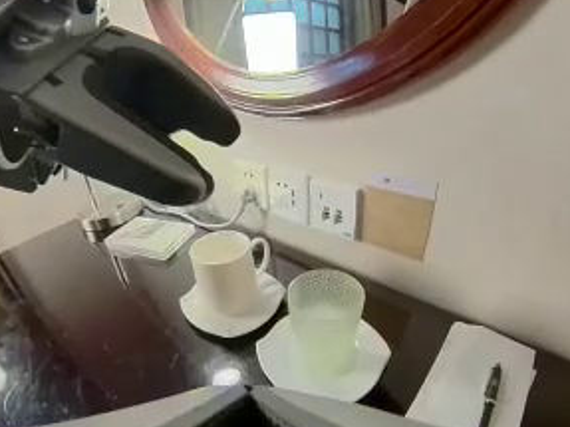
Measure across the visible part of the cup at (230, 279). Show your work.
Physical size ≈ 11.7 cm
Edge pixels: (230, 231), (230, 314)
Size in the image = 314 − 231 = 83 px
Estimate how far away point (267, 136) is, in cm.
51.7
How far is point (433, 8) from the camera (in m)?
0.237
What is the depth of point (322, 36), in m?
0.351
